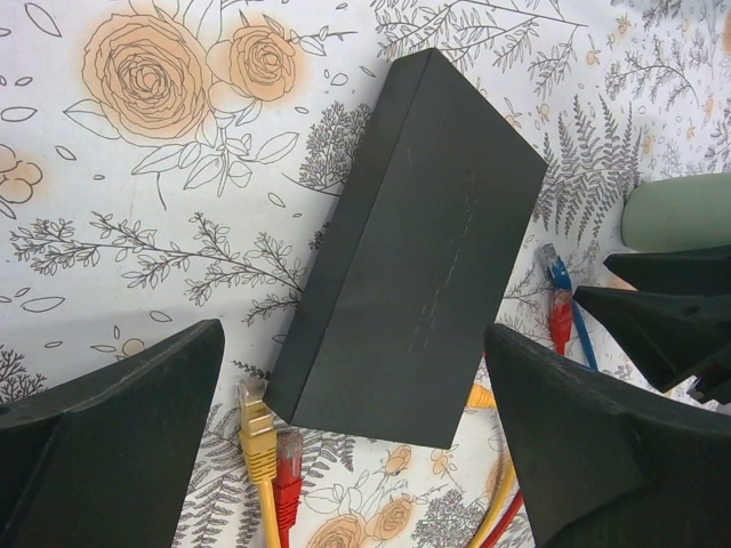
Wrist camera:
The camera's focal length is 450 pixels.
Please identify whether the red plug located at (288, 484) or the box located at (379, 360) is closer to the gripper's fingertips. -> box
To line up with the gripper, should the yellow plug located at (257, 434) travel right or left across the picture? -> right
